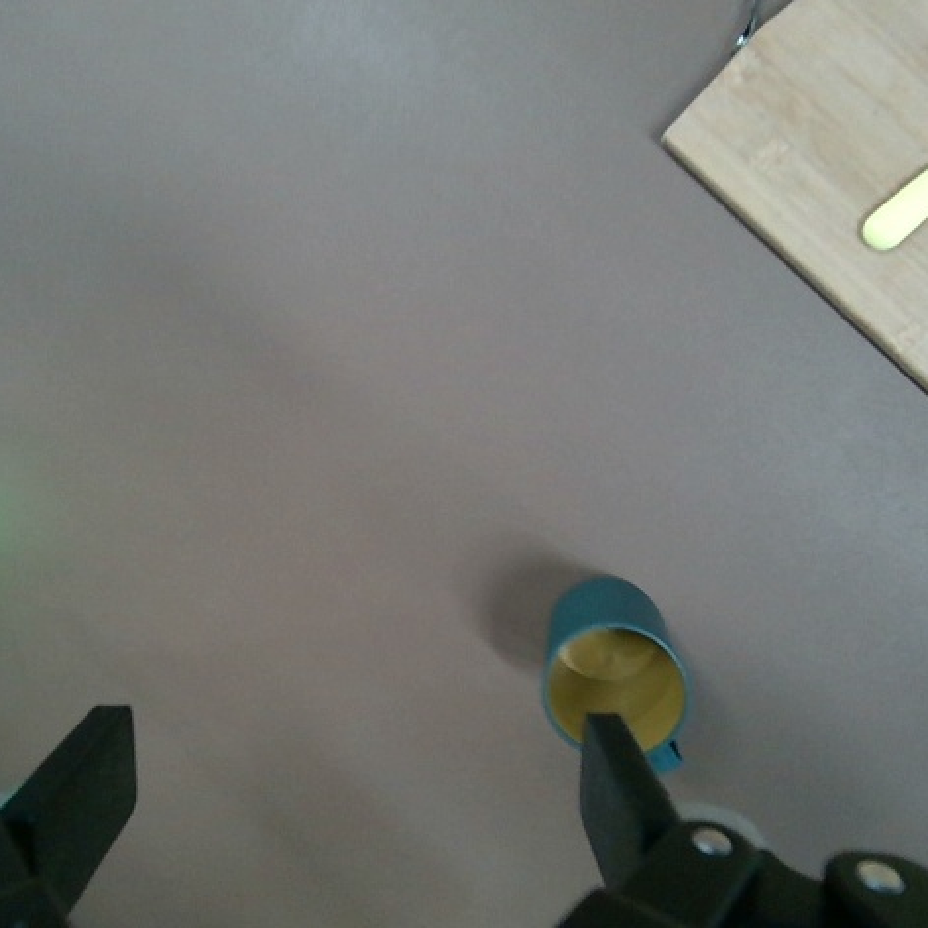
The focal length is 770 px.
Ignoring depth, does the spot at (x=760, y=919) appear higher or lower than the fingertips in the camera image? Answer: In the camera image, the spot at (x=760, y=919) appears lower than the fingertips.
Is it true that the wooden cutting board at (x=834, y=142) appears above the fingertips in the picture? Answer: Yes.
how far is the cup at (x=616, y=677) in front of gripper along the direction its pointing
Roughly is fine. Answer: It's 33 centimetres.
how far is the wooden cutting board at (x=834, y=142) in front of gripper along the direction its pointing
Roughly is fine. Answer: It's 29 centimetres.
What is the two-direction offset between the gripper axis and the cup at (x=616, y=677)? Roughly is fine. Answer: The gripper should go 15 centimetres right and 11 centimetres down.
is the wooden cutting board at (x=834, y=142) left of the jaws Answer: No
